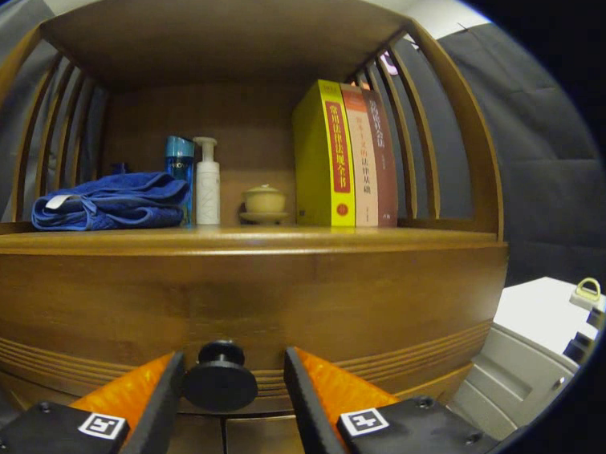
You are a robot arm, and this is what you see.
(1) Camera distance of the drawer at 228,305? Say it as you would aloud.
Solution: Fifteen centimetres.
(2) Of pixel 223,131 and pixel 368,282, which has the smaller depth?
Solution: Pixel 368,282.
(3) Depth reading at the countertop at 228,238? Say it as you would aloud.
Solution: Sixteen centimetres.
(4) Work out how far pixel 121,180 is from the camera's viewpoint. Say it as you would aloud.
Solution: Twenty-six centimetres.
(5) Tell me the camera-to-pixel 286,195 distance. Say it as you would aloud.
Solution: Fifty-four centimetres.
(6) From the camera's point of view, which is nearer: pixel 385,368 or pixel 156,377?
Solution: Pixel 156,377.
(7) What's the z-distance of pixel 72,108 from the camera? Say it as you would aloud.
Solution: Twenty-eight centimetres.
